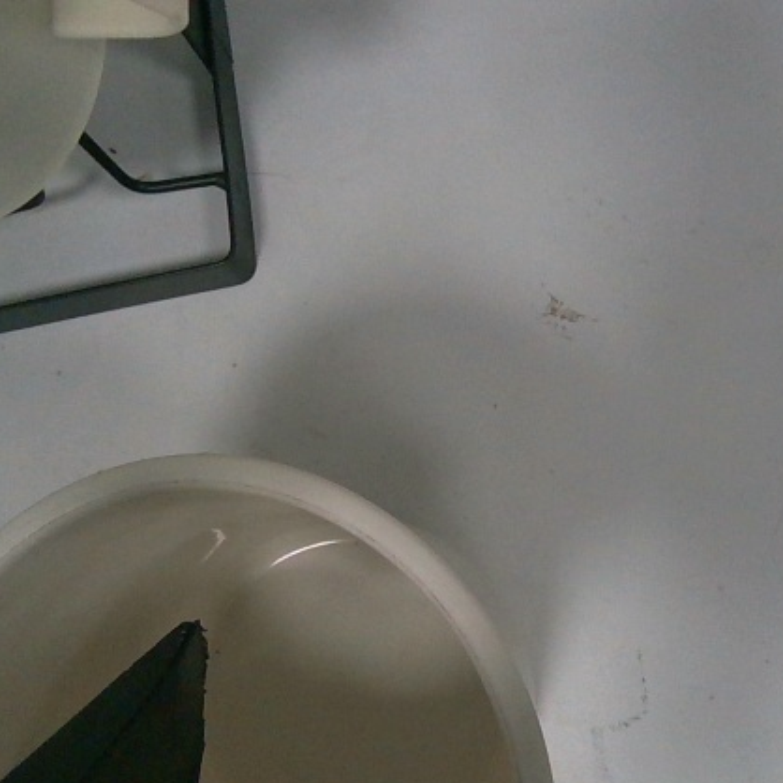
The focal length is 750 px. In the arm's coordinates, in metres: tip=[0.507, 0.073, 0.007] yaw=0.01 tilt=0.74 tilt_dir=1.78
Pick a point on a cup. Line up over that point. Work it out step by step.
Cup: at (325, 695)
Where the gripper would land: (477, 625)
Error right in the image ≈ -0.043 m
Error up in the image ≈ -0.019 m
Image right, in the arm's axes = (cos(yaw), sin(yaw)) = (cos(0.01), sin(0.01)) = (1.000, 0.010)
Image up, in the arm's axes = (-sin(yaw), cos(yaw)) = (-0.010, 1.000)
Move = error right * image right + error up * image up = -0.043 * (1.000, 0.010) + (-0.019) * (-0.010, 1.000) = (-0.043, -0.019) m
New position = tip + move = (0.507, 0.073) + (-0.043, -0.019) = (0.464, 0.054) m
Distance to move = sqrt((-0.043)^2 + (-0.019)^2) = 0.047 m
Lined up already (within 0.02 m)? 0.047 >= 0.02, so no
